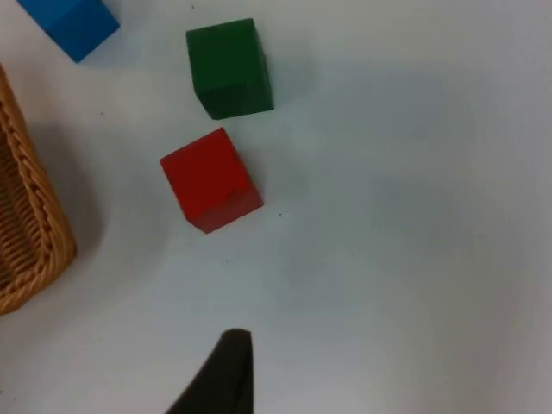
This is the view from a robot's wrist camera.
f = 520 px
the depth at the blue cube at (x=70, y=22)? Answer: About 16.0 in.
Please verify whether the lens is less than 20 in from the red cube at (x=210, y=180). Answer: yes
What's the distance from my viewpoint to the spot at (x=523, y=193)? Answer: It's roughly 14.5 in from the lens.
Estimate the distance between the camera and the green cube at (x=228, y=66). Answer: 14.5 in, roughly.
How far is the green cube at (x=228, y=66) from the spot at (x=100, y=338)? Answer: Somewhere around 8.5 in.
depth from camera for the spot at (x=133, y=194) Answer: That's 16.1 in.
